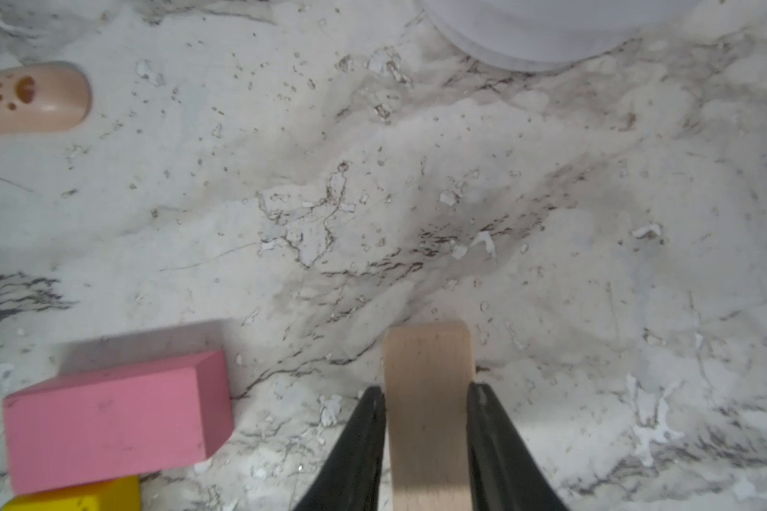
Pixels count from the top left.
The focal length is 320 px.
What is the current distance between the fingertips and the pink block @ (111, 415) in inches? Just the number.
3.8

